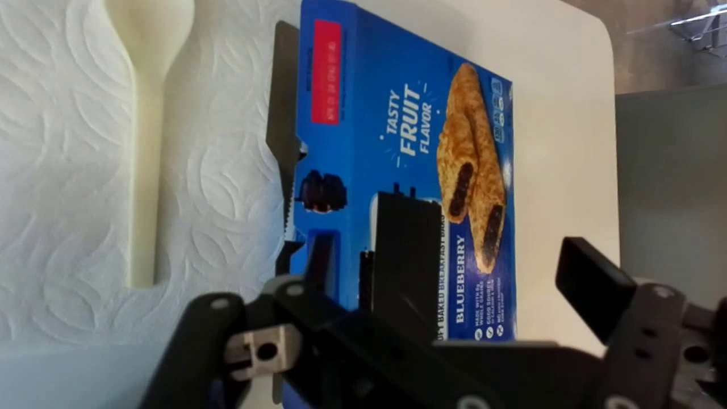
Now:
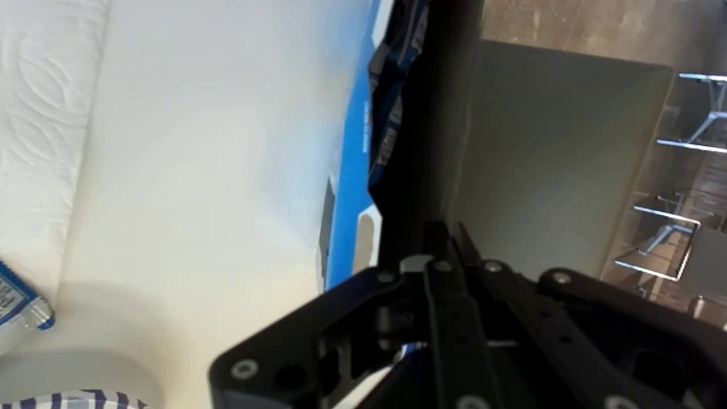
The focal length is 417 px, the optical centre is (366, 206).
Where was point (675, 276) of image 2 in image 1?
out of view
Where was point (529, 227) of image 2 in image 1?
[662, 238]
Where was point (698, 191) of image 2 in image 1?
out of view
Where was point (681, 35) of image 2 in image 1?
[664, 73]
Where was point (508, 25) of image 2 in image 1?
hidden
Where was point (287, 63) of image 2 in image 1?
[538, 123]
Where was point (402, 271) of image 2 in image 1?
on the gripper
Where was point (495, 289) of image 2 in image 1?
on the gripper
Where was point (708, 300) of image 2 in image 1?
out of view
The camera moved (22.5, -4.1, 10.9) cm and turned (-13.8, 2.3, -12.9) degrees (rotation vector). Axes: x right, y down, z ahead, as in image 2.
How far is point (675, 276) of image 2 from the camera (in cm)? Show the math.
In image 1: out of view, so can't triangulate
Depth by eye: about 407.9 cm
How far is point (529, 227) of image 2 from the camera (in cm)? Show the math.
In image 1: (662, 238)
Lens distortion: small
With the camera's turn undone = (662, 238) rotated by (13.8, -2.3, 12.9) degrees = (632, 200)
Shift in x = 632 - 529 = 103 px
Pixels from centre = 632 - 366 = 266 px
Depth = (focal length * move right - pixels from centre * move ahead) / shift = (417 * 22.5 - 266 * 10.9) / 103 = (9382.5 - 2899.4) / 103 = 6483.1 / 103 = 62.9 cm
